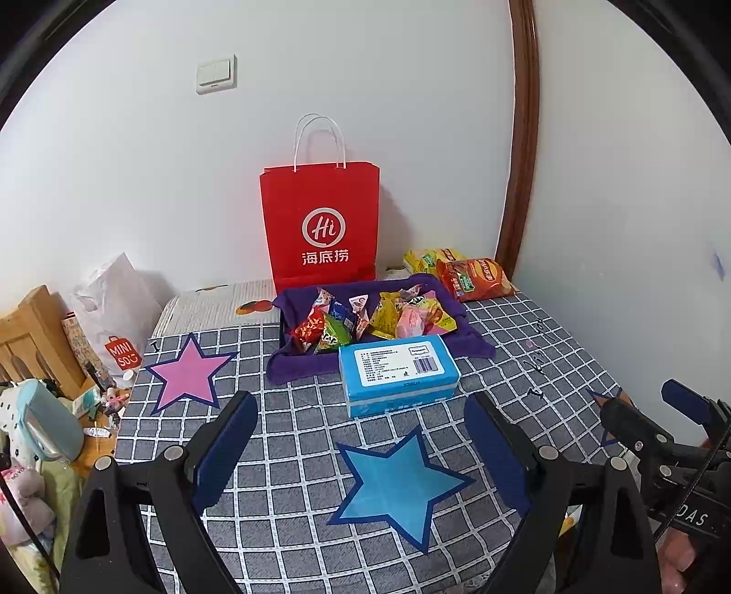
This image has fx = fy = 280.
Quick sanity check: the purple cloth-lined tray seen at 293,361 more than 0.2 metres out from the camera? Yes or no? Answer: Yes.
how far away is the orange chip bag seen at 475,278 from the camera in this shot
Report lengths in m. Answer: Somewhere near 0.595 metres.
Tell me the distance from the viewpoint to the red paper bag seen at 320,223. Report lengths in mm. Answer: The red paper bag seen at 320,223 sits about 516 millimetres away.
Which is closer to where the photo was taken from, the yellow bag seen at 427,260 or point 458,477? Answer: Point 458,477 is in front.
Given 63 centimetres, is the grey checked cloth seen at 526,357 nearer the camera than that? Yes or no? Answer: Yes.
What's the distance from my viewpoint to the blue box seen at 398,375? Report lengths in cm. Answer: The blue box seen at 398,375 sits about 35.7 centimetres away.
